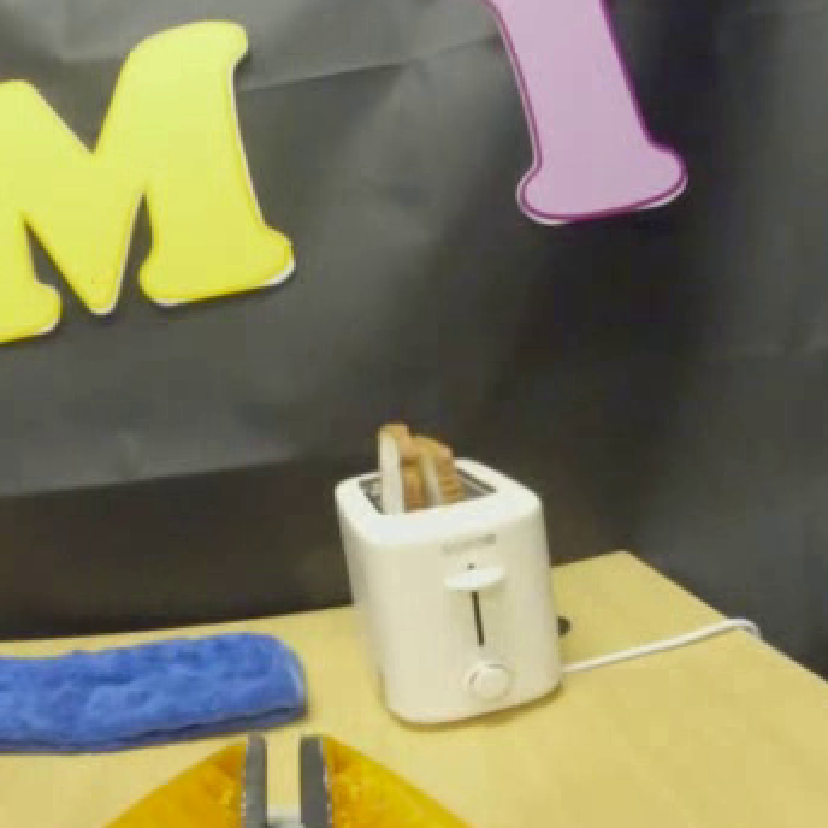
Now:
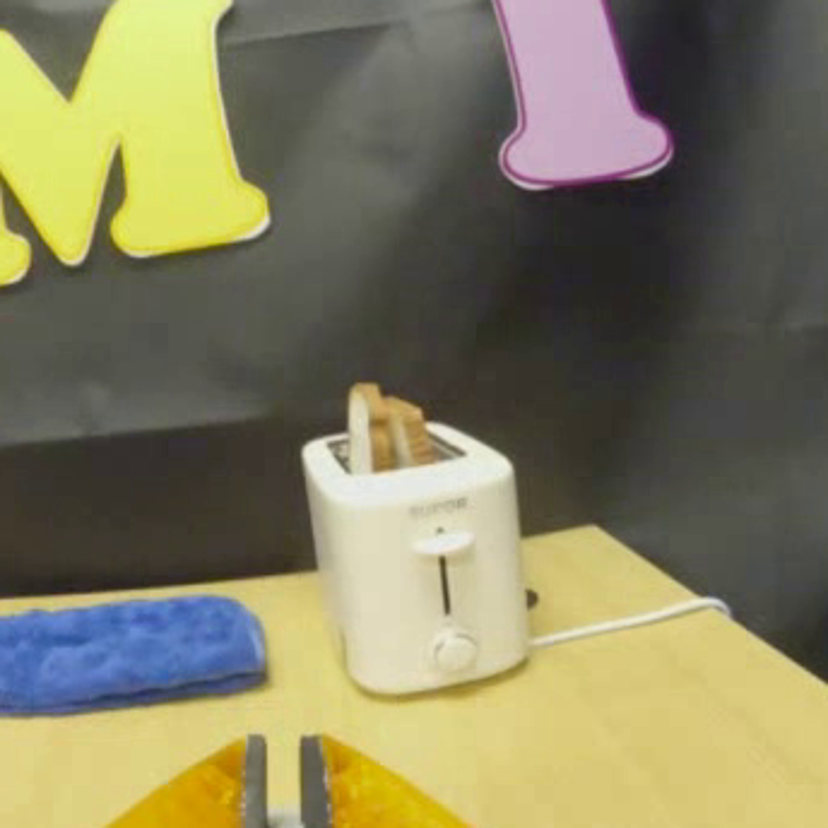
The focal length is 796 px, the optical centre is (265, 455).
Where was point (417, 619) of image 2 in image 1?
[452, 651]
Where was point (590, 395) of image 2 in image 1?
[616, 424]
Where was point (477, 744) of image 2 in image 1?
[512, 768]
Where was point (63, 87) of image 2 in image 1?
[86, 137]
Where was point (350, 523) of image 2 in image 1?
[383, 560]
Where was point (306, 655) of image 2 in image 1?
[345, 689]
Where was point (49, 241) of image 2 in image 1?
[78, 291]
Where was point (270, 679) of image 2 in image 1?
[309, 713]
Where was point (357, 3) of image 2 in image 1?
[370, 44]
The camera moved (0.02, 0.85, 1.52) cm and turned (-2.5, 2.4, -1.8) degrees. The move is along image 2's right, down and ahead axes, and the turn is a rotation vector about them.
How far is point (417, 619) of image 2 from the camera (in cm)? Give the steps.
In image 1: (452, 651)
Lens distortion: too large to triangulate
Depth by eye ≈ 45.2 cm
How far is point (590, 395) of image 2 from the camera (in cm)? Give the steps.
In image 1: (616, 424)
Lens distortion: too large to triangulate
Depth by eye ≈ 63.1 cm
